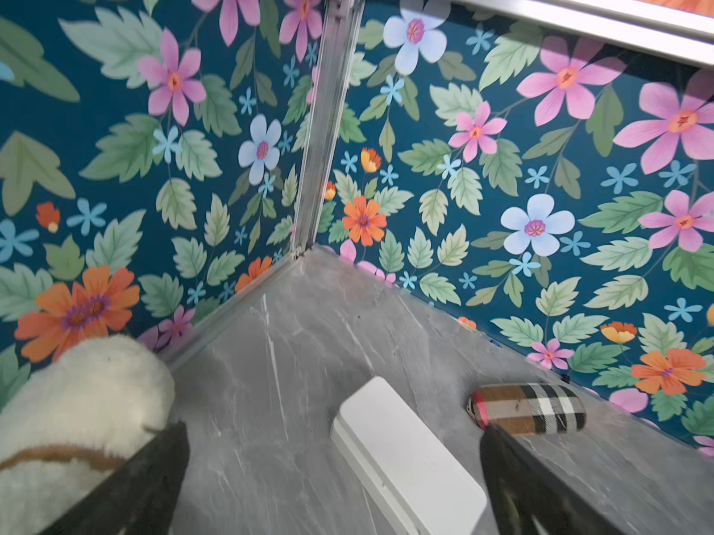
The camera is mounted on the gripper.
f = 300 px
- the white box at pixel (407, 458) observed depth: 279 millimeters.
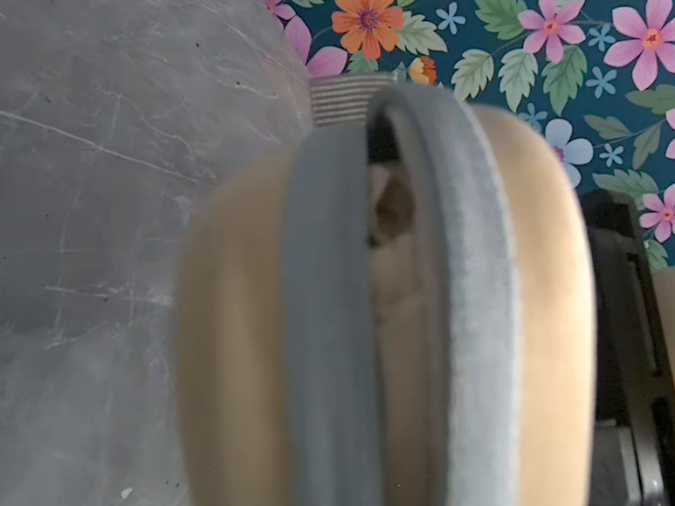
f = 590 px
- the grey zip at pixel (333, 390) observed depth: 58 millimeters.
